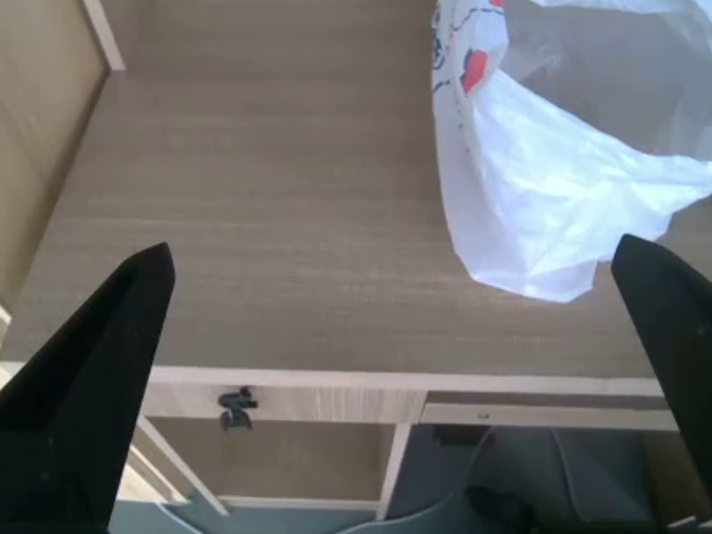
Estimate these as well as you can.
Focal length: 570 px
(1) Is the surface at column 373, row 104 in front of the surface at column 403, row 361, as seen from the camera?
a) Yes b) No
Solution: b
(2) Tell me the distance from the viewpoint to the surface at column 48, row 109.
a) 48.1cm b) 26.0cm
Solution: a
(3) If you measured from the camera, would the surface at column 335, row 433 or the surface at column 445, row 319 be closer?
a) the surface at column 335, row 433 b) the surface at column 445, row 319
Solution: b
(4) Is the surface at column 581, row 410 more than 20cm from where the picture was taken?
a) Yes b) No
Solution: a
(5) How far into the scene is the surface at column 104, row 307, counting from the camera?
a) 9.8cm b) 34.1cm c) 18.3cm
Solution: a
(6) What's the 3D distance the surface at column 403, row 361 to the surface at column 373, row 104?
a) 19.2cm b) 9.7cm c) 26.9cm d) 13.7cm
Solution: c
